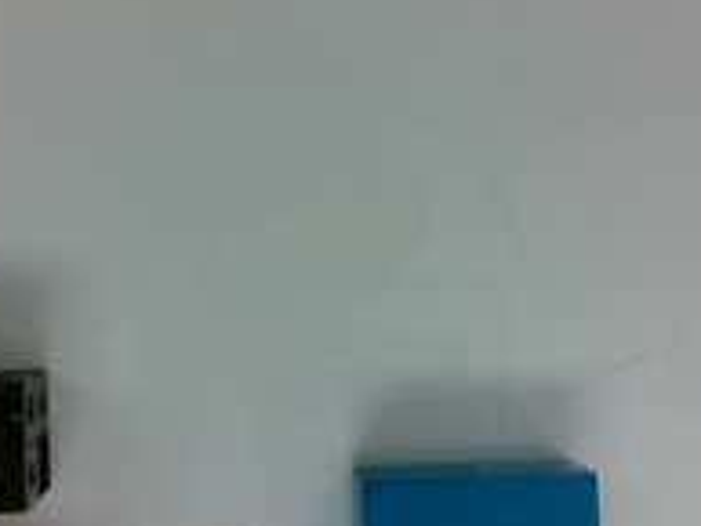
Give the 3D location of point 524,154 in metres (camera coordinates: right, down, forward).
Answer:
(0.056, -0.035, 0.361)

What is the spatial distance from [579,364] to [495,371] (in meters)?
0.027

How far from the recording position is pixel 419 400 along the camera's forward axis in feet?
1.175

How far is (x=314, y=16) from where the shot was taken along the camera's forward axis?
35.6cm

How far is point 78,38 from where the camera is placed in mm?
349

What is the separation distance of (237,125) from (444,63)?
0.069 metres

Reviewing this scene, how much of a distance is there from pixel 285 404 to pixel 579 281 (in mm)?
103

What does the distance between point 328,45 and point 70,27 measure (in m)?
0.081

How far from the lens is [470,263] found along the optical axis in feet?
1.180

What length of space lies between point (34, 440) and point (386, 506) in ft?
0.348

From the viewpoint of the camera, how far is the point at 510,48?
0.361 metres

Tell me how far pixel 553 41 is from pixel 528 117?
25 mm

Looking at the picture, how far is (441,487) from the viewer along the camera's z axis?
329mm

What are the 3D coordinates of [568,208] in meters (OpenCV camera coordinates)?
(0.070, -0.017, 0.363)

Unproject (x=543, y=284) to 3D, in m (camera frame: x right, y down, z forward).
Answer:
(0.062, 0.007, 0.362)

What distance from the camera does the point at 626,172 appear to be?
36.4 centimetres

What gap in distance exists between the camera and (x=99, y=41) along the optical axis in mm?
350

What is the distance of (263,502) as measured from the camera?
0.354 m
